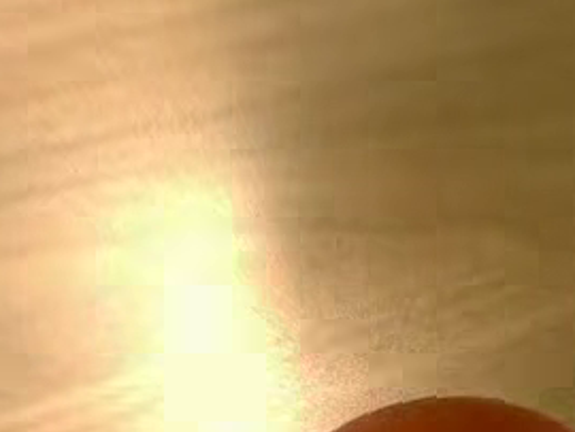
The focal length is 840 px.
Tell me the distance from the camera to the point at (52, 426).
169 mm.
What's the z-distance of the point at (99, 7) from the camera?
151 mm.
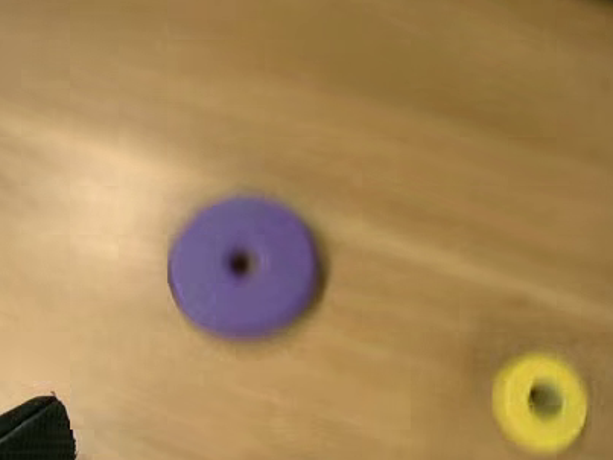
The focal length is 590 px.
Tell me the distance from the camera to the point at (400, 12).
388 mm.
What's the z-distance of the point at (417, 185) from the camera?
345 mm.
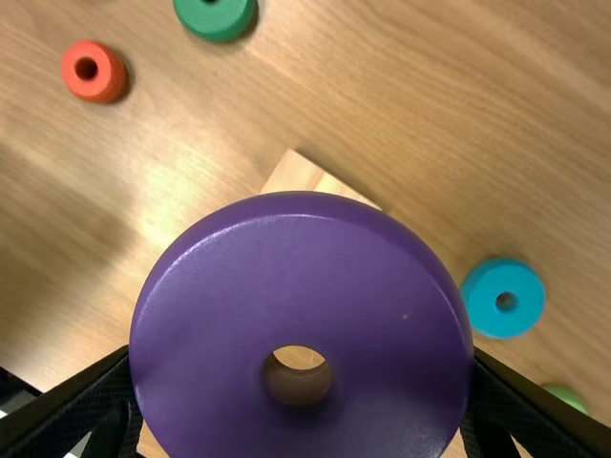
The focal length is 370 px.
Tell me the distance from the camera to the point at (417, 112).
279 mm.
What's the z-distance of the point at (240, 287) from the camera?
75 mm.
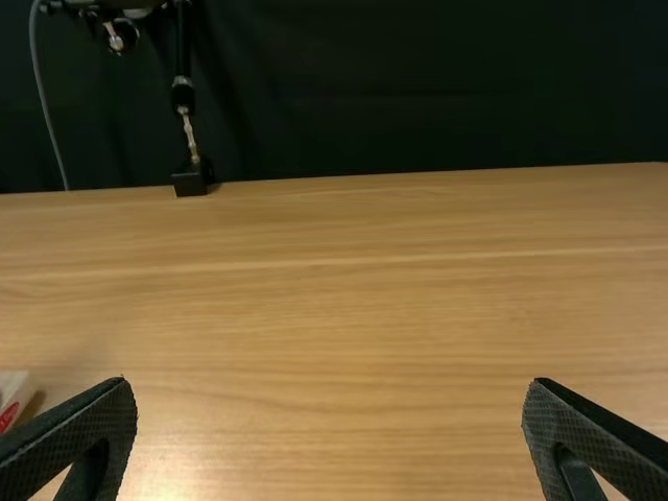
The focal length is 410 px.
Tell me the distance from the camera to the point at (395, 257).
419 mm.
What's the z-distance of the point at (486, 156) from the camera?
671 mm.
